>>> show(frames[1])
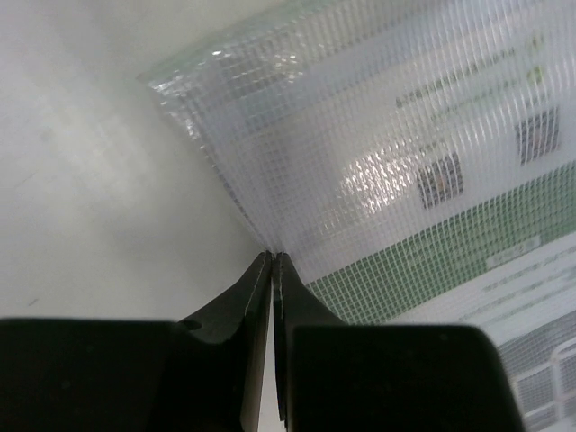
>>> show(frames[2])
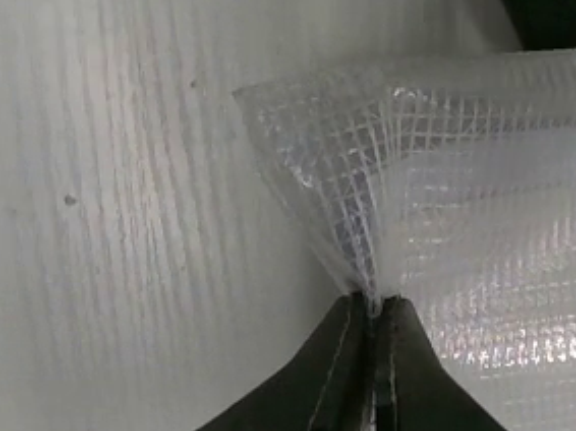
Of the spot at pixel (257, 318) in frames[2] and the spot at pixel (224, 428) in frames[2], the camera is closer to the spot at pixel (224, 428) in frames[2].
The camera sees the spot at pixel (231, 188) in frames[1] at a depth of 5.3 inches.
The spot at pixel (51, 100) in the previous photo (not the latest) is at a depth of 4.5 inches.
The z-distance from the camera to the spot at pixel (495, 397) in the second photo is 7.4 inches.
